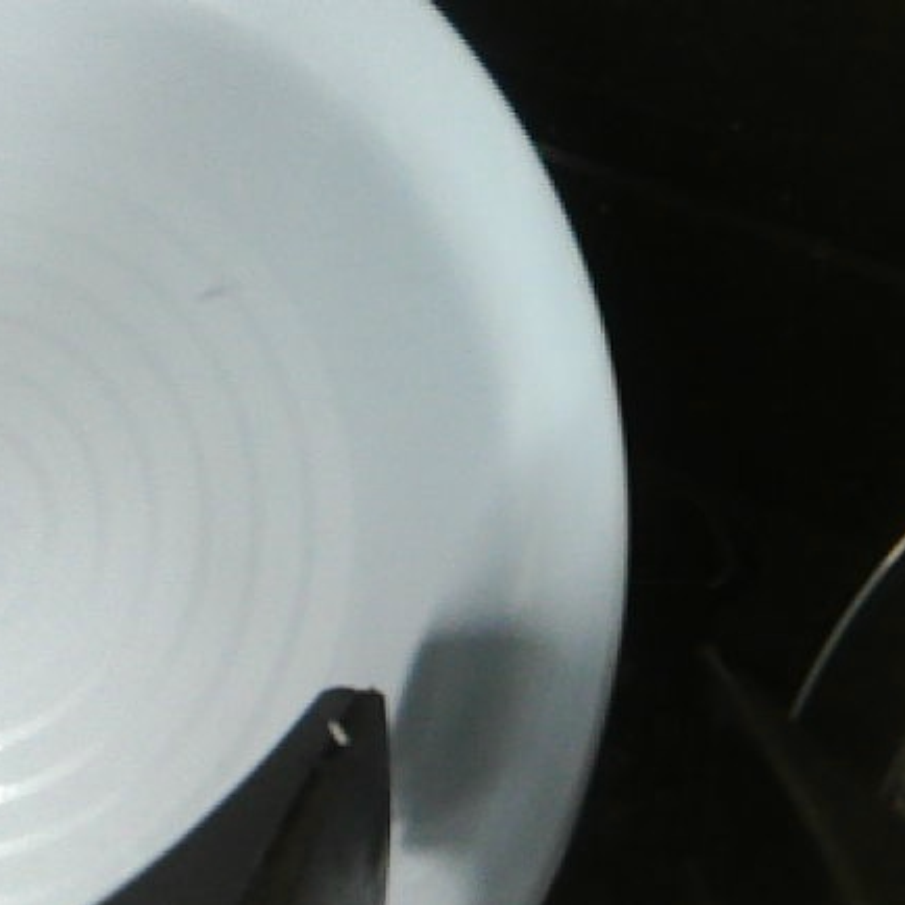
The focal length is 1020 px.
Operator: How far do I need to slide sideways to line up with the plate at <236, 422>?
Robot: 4.1 cm left
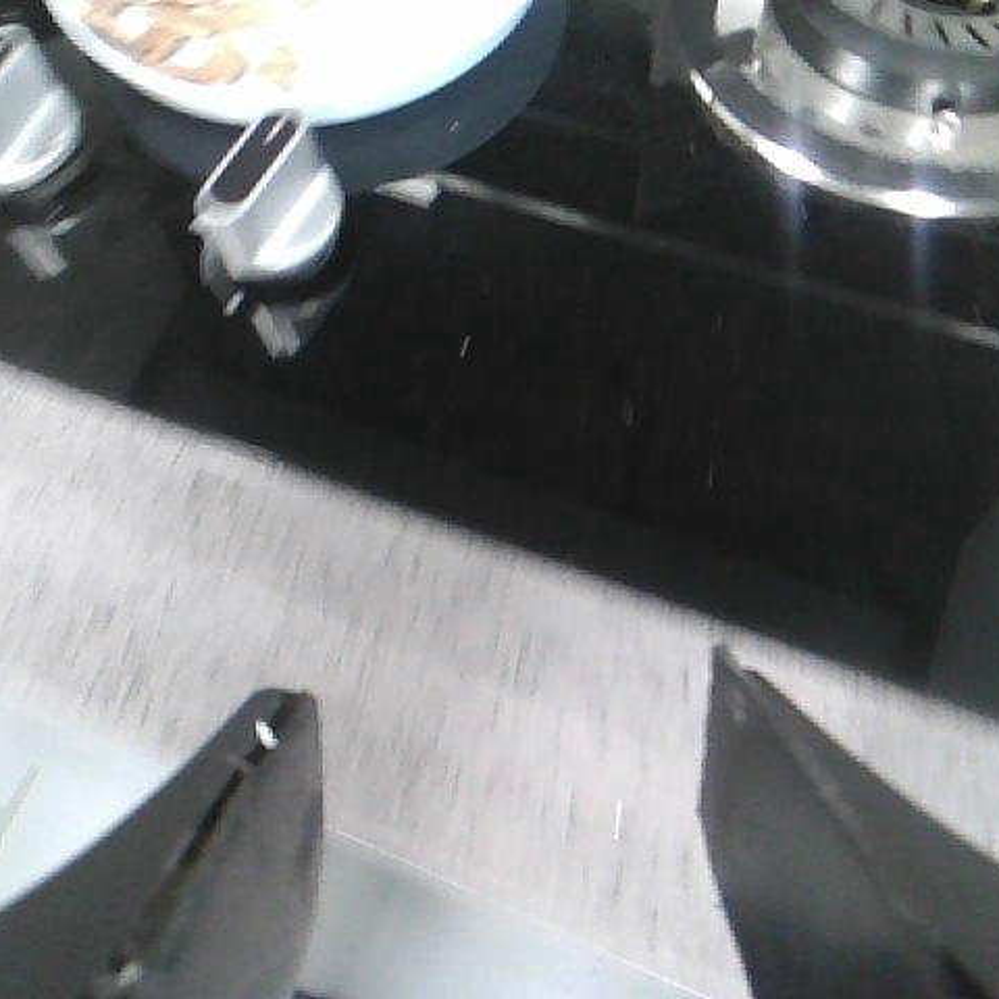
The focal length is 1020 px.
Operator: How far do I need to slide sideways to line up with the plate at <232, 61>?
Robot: 9.5 cm left
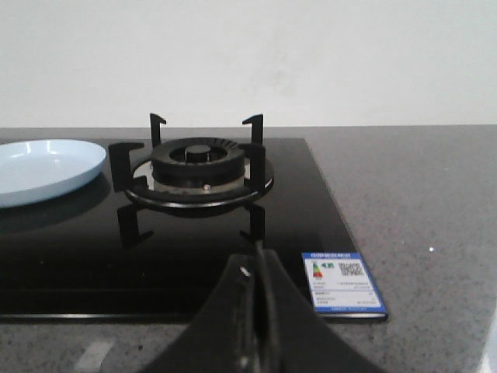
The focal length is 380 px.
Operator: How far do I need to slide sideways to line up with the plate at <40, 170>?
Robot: 26.2 cm left
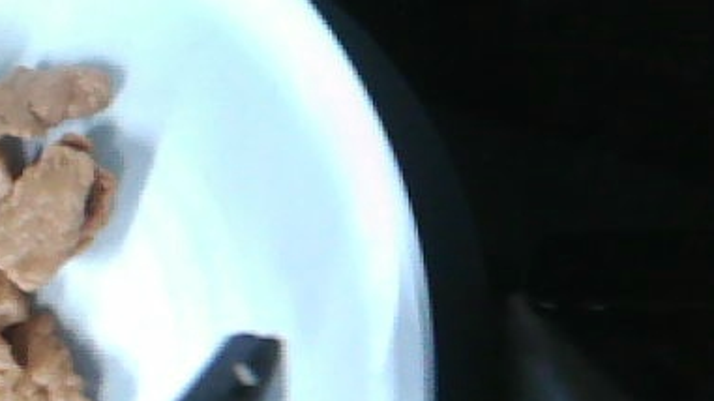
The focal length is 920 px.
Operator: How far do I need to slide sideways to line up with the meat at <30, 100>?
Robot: 6.4 cm left
